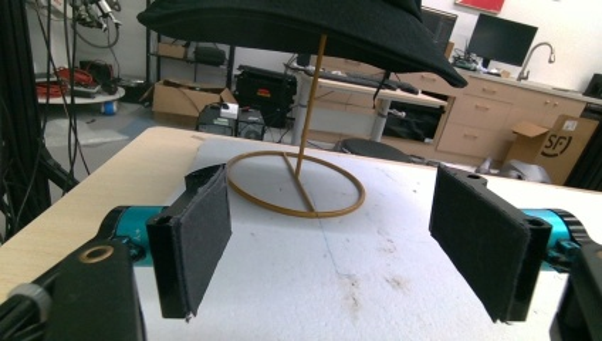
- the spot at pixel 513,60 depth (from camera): 2.98 meters
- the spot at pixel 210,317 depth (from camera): 0.17 meters
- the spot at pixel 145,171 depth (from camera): 0.36 meters
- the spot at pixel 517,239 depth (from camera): 0.07 meters
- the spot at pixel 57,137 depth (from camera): 1.82 meters
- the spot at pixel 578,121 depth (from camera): 2.49 meters
